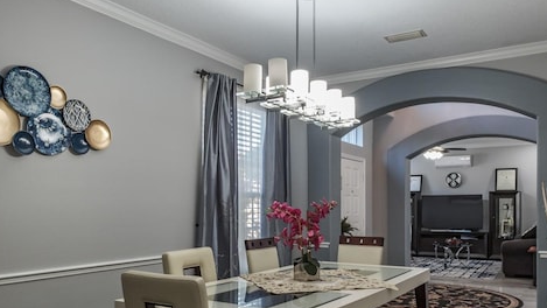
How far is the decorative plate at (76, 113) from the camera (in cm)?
339.3
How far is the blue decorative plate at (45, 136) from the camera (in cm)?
320.9
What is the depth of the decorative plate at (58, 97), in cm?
327.0
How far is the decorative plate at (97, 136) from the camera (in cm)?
354.3
